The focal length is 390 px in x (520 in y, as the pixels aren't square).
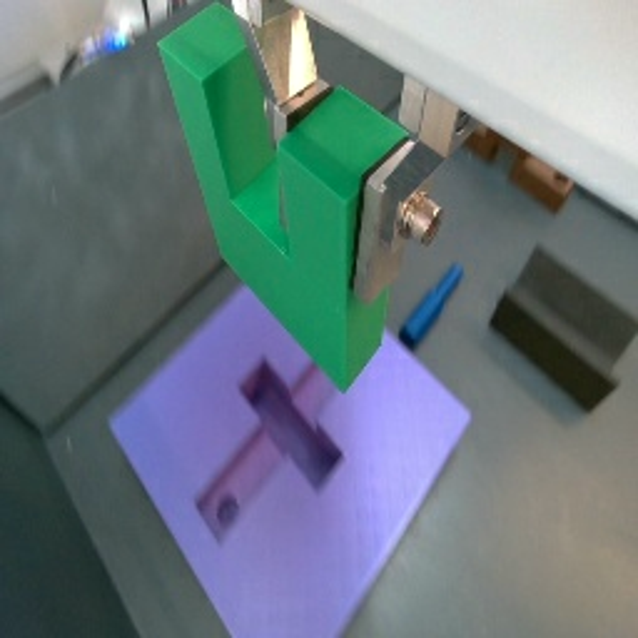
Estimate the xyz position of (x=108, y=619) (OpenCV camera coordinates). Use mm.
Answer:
(-162, 178, 307)

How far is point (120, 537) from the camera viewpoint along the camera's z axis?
35.8 centimetres

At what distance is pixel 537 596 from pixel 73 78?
0.559m

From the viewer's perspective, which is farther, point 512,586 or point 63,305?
point 63,305

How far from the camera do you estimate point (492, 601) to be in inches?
13.00

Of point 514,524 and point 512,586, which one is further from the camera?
point 514,524

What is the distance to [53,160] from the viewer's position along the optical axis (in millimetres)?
377

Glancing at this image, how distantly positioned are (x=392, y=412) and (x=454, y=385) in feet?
0.349

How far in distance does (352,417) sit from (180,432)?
152mm

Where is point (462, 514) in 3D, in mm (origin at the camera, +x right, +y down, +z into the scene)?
(140, 134, 360)

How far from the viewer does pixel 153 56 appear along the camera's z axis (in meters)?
0.414

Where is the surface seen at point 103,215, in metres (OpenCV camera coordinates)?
(-0.219, -0.084, 0.408)

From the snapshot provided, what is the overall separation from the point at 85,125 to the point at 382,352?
0.341m

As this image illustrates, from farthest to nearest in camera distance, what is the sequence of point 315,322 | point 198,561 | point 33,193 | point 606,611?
point 33,193 > point 606,611 > point 198,561 > point 315,322

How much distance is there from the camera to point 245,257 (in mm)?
205

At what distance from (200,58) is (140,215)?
0.314 meters

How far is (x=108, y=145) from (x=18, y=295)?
0.463ft

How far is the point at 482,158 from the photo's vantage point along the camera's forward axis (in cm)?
56.1

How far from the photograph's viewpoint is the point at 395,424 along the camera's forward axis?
1.123 ft

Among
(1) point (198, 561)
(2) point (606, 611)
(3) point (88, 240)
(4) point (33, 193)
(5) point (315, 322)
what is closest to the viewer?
(5) point (315, 322)

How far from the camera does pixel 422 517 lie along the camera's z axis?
36.0 cm

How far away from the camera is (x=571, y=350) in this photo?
37.8 centimetres

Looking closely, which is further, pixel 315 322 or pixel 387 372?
pixel 387 372
